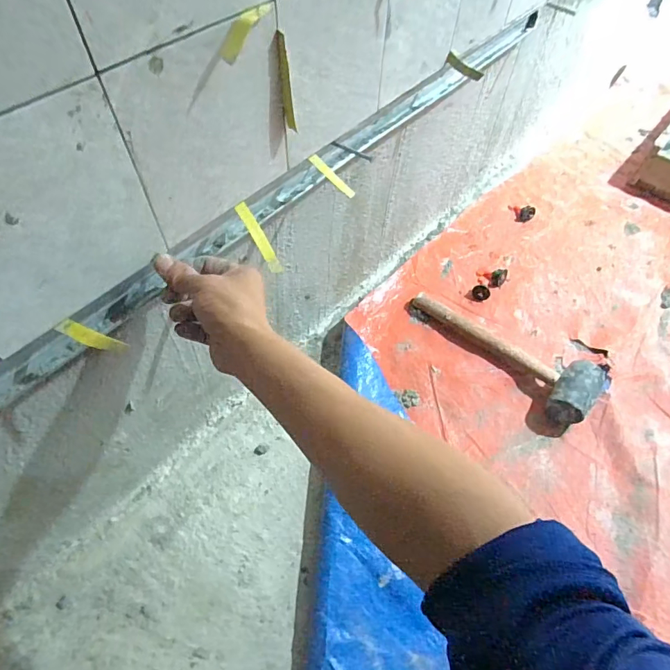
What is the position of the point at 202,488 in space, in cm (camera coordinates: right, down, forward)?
(-19.5, 22.5, 66.0)

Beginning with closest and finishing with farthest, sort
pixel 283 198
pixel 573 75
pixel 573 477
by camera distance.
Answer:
pixel 283 198 → pixel 573 477 → pixel 573 75

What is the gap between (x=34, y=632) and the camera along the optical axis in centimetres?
55.4

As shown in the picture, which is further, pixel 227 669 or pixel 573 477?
pixel 573 477

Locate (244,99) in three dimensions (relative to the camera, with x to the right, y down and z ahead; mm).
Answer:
(-74, -192, 366)

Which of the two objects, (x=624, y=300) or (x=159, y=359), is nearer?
(x=159, y=359)

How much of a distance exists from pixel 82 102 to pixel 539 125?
3.883ft

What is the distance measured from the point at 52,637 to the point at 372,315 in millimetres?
646

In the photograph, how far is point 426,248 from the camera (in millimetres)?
937

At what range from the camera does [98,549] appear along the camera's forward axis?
1.992ft

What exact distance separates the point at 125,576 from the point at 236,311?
0.463 meters

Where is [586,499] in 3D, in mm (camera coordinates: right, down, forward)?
(376, 245, 673)

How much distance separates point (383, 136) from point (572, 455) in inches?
22.06

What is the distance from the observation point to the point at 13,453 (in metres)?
0.424

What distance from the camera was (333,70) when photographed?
0.431 metres

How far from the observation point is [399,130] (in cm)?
62.5

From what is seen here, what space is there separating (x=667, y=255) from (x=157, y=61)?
106.7 cm

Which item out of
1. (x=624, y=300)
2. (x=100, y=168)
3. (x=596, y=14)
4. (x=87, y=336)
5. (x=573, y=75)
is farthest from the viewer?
(x=596, y=14)

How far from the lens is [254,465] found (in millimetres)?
686

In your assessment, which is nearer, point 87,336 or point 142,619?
point 87,336

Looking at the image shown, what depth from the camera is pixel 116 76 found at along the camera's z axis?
0.279 meters

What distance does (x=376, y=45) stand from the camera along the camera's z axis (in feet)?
1.500

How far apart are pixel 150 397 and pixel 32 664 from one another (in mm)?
350
